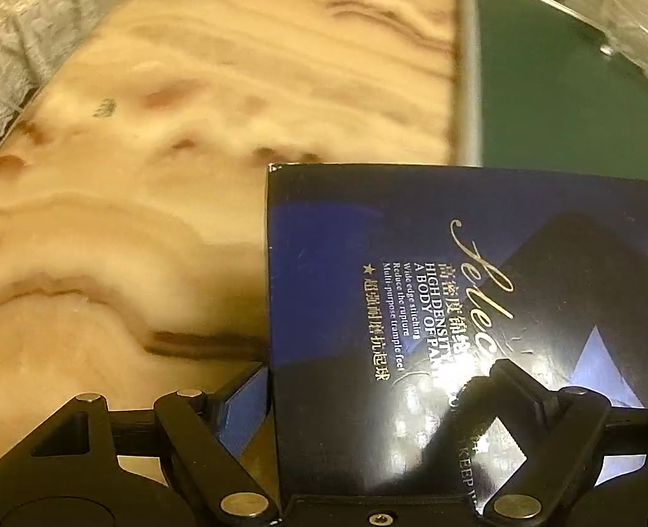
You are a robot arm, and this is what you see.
Looking at this photo, would you say pixel 465,91 is nearer to the camera than pixel 494,302?
=> no
Which one is less deep in the scene, the dark blue glossy box @ 493,281 or pixel 84,279?
=> dark blue glossy box @ 493,281
Tell me if the round marble table @ 151,107 is farther away than pixel 468,270.
=> yes
Which of pixel 48,92 and pixel 353,213 is at the front, depth-wise?
=> pixel 353,213
